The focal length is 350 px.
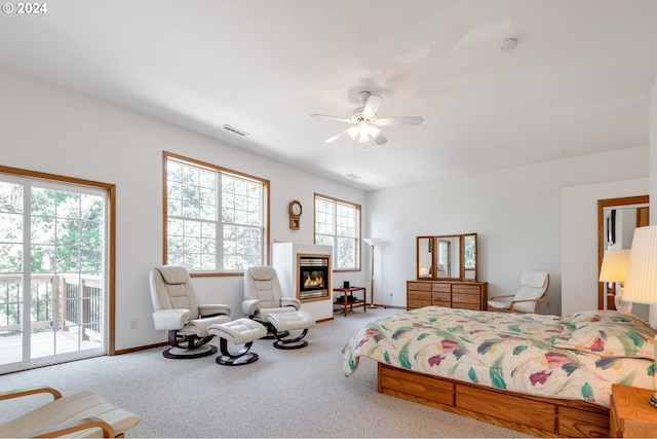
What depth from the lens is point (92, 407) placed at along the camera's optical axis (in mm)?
1861

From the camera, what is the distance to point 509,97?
3.86 metres

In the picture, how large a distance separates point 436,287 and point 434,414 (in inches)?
191

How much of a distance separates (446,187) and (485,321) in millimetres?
4825

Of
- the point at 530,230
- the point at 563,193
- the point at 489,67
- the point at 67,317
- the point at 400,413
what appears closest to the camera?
the point at 400,413

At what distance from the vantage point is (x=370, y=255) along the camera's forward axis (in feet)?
29.5

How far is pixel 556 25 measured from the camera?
8.73ft

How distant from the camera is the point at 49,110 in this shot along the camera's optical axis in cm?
383

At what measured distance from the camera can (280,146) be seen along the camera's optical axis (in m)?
5.71

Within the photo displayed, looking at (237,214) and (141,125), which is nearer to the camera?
(141,125)

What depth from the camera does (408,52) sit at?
3049mm

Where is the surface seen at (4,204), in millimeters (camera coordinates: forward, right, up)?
(3584, -3334, 159)

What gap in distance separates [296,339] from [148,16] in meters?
3.93

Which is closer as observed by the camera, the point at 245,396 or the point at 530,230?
the point at 245,396

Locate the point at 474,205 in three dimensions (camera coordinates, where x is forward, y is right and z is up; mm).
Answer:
(7363, 3094, 304)

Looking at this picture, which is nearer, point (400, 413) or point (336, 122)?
point (400, 413)

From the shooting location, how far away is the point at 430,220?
8.01 m

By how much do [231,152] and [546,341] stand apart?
4.95 metres

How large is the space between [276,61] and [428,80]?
152 centimetres

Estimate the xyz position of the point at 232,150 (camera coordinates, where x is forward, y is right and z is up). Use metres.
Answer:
(5.78, -1.59, 1.14)

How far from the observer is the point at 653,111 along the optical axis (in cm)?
332

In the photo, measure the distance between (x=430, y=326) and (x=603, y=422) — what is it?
1.29 m

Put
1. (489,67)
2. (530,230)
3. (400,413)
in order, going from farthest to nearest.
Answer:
(530,230)
(489,67)
(400,413)
